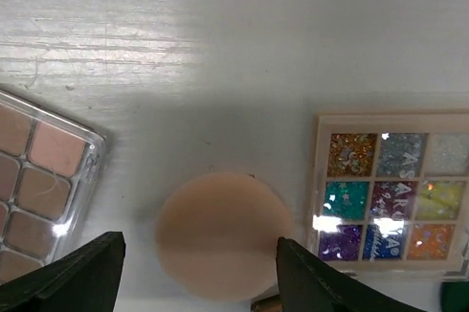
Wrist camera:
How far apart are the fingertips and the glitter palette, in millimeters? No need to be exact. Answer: 85
